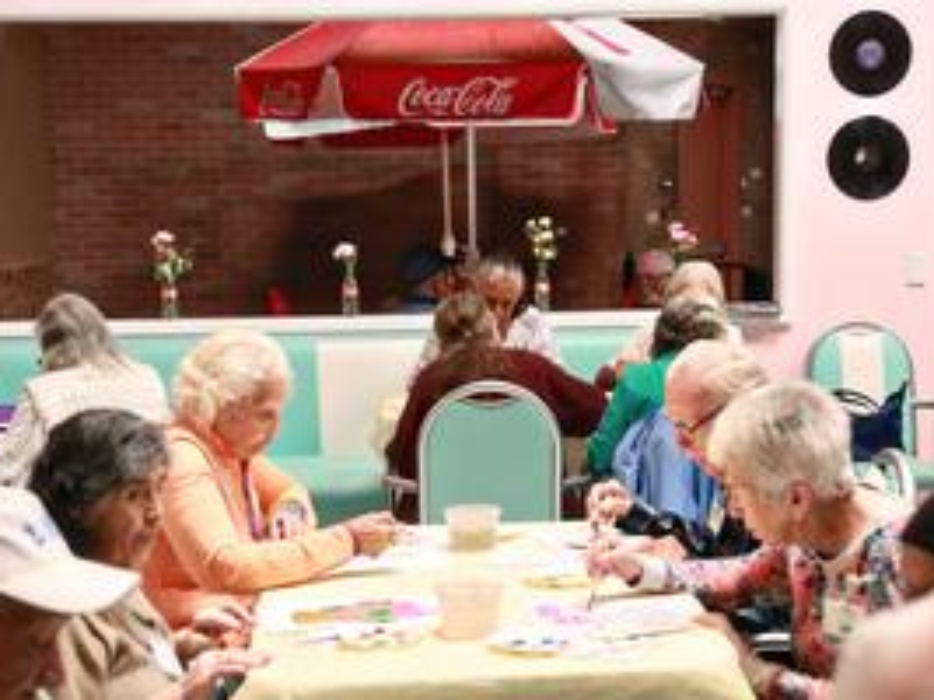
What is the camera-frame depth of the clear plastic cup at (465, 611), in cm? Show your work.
Opposite edges: (470, 574), (470, 640)
True span across the view ≈ 11.7 cm
Span in pixels = 640 - 574 = 66 px
Focal length ≈ 1690 px
Depth = focal length × true span / span in pixels = 1690 × 11.7 / 66 = 299.6 cm
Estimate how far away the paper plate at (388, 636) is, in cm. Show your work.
Opposite edges: (339, 640), (427, 633)
True span across the view ≈ 15.8 cm
Span in pixels = √((427 - 339)² + (640 - 633)²) = 88 px
Depth = focal length × true span / span in pixels = 1690 × 15.8 / 88 = 303.4 cm
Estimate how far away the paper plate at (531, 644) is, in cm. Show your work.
Opposite edges: (490, 640), (574, 644)
True span across the view ≈ 14.6 cm
Span in pixels = √((574 - 490)² + (644 - 640)²) = 84 px
Depth = focal length × true span / span in pixels = 1690 × 14.6 / 84 = 293.7 cm
